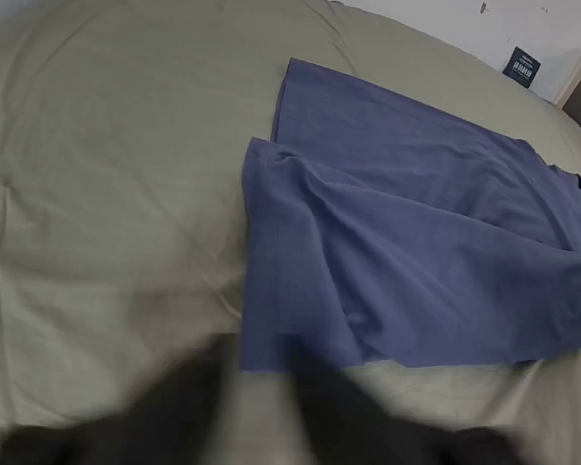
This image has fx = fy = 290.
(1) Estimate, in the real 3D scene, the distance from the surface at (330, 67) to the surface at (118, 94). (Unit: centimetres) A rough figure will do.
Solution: 27 centimetres
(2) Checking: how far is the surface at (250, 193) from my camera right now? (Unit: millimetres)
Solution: 190 millimetres
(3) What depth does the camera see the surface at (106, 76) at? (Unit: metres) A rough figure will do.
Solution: 0.21 metres
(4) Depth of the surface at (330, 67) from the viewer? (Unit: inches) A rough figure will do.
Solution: 14 inches
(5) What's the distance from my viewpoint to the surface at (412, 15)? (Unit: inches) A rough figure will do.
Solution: 29 inches
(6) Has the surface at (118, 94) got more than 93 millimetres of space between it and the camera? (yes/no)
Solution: yes
